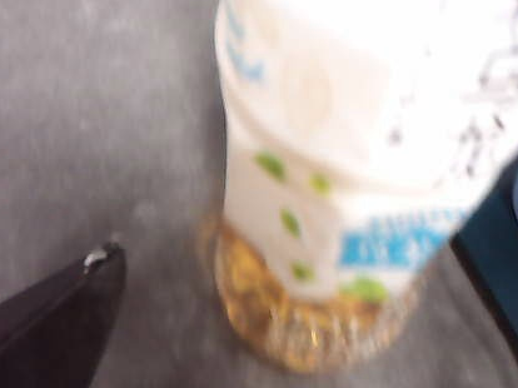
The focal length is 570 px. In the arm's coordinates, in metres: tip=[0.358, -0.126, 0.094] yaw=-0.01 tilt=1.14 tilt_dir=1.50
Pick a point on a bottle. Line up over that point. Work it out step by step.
Bottle: pixel (354, 81)
Spot straight below the gripper: (339, 270)
Offset right in the picture ≈ -0.005 m (measured in the arm's xy plane; from this camera angle, the point appears right of the landing spot)
Offset up in the picture ≈ -0.007 m (measured in the arm's xy plane; from this camera angle, the point appears above the landing spot)
Picture right, in the arm's axes = (cos(yaw), sin(yaw)) = (cos(-0.01), sin(-0.01)) = (1.000, -0.010)
Picture up, in the arm's axes = (-sin(yaw), cos(yaw)) = (0.010, 1.000)
Move = offset right × picture right + offset up × picture up = -0.005 × (1.000, -0.010) + (-0.007) × (0.010, 1.000) = (-0.005, -0.007) m
Goal = tip + move = (0.358, -0.126) + (-0.005, -0.007) = (0.353, -0.133) m
Length of the move = √((-0.005)² + (-0.007)²) = 0.009 m
Lined up before moving (within 0.02 m)? 0.009 < 0.02, so yes
